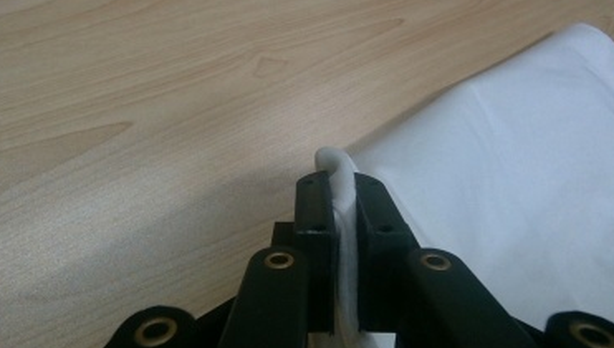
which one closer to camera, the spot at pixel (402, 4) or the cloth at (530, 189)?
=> The cloth at (530, 189) is closer.
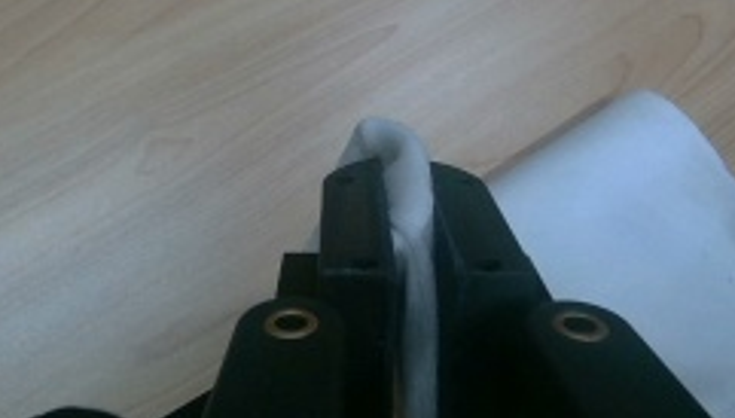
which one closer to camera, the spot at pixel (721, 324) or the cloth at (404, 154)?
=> The cloth at (404, 154) is closer.
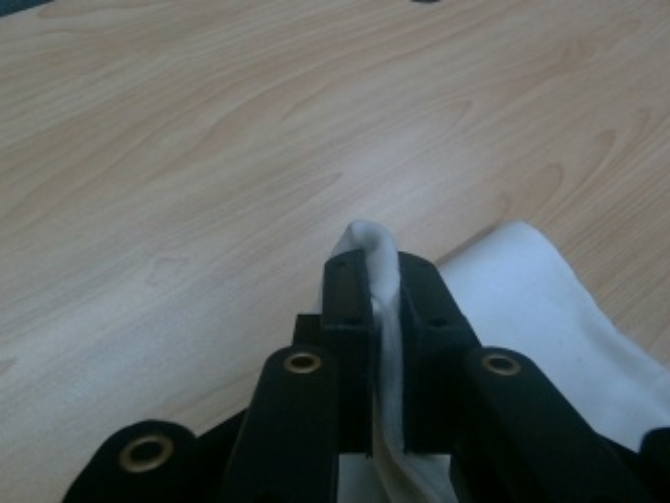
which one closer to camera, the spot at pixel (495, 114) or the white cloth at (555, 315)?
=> The white cloth at (555, 315) is closer.
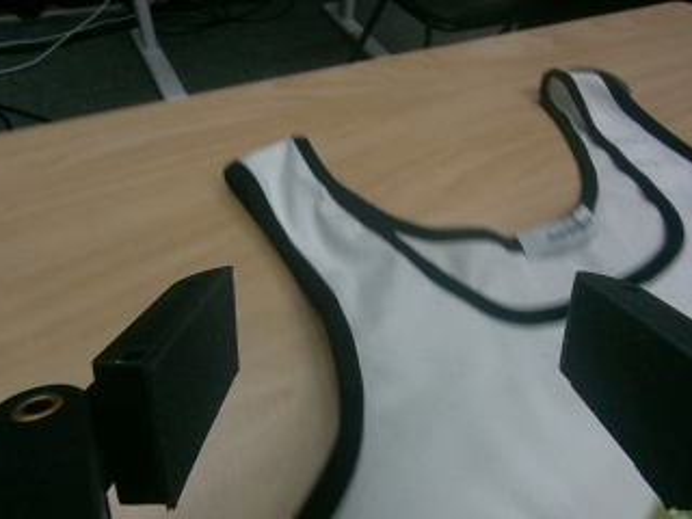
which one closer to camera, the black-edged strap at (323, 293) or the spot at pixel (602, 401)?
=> The spot at pixel (602, 401) is closer.
